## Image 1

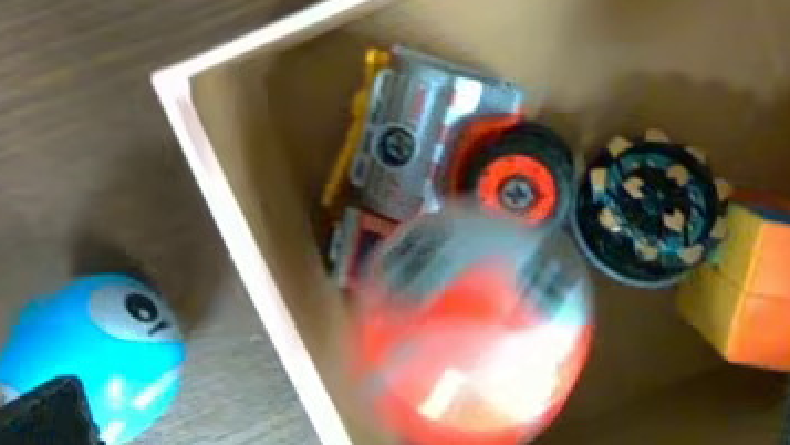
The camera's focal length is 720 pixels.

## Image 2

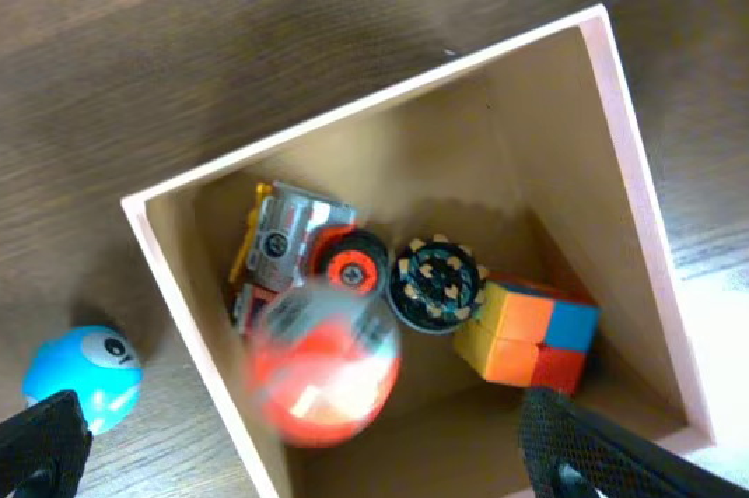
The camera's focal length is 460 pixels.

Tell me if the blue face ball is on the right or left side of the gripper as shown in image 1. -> left
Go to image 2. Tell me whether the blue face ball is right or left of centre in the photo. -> left
